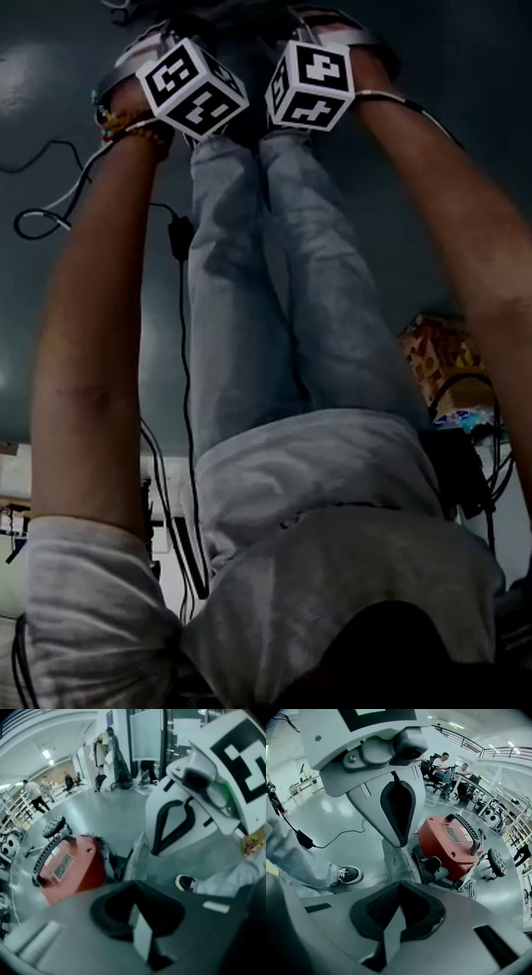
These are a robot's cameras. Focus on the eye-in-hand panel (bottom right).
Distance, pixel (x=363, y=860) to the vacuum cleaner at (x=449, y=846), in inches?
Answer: Around 21 inches, point to point.
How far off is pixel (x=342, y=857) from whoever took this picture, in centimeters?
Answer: Close to 51 centimeters.
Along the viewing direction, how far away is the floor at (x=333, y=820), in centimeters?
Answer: About 69 centimeters.
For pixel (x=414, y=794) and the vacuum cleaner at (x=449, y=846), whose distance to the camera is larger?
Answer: It would be the vacuum cleaner at (x=449, y=846).
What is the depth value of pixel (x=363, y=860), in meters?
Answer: Looks like 0.52 meters.
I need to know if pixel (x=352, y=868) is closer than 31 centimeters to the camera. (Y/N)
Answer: N
